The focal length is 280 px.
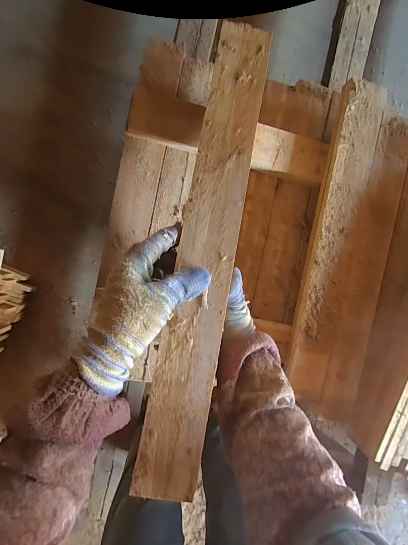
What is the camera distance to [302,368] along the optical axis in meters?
0.445

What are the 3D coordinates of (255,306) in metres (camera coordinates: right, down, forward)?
(0.090, 0.059, 0.487)

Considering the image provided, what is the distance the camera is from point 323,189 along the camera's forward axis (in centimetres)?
45.4

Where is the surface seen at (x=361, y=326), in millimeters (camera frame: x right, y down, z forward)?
(256, 87, 459)

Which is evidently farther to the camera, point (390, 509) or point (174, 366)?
point (390, 509)

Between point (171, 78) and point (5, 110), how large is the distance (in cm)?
84.9

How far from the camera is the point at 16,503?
0.198m

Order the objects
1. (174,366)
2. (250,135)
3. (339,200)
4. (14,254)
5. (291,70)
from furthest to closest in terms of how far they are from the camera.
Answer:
(291,70), (14,254), (339,200), (250,135), (174,366)

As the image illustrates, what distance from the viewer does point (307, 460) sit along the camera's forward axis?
0.907 feet

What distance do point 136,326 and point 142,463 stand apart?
5.55 inches

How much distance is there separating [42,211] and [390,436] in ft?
3.507

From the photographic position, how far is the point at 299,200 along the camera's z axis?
490mm

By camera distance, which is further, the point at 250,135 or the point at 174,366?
the point at 250,135

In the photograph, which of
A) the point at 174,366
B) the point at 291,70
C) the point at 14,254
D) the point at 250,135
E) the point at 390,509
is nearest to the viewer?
the point at 174,366

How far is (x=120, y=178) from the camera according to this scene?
440mm

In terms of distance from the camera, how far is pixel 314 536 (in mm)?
229

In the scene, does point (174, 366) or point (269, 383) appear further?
point (269, 383)

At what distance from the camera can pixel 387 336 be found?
1.535 ft

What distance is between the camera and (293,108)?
0.489 meters

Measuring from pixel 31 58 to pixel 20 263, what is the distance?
70.8 cm

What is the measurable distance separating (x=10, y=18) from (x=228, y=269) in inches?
51.76

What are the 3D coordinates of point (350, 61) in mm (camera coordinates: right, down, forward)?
(525, -757, 1013)

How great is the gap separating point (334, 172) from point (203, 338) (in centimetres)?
34.1
